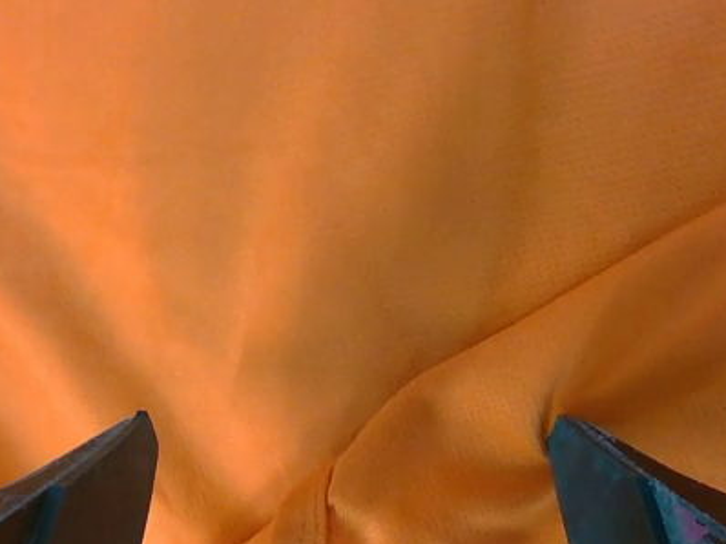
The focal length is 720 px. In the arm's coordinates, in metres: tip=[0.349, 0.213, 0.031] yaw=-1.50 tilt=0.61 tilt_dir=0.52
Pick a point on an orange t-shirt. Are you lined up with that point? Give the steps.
Orange t-shirt: pixel (362, 188)
Spot straight below the gripper: (364, 417)
Gap right in the image ≈ -0.003 m
Gap up in the image ≈ 0.049 m
Image right, in the arm's axes = (cos(yaw), sin(yaw)) = (cos(-1.50), sin(-1.50)) = (0.071, -0.997)
Image up, in the arm's axes = (-sin(yaw), cos(yaw)) = (0.997, 0.071)
Move = gap right × image right + gap up × image up = -0.003 × (0.071, -0.997) + 0.049 × (0.997, 0.071) = (0.049, 0.006) m
Target = tip + move = (0.349, 0.213) + (0.049, 0.006) = (0.398, 0.219) m
Length of the move = √(0.049² + 0.006²) = 0.049 m
Lined up (within 0.02 m)? 0.049 ≥ 0.02, so no
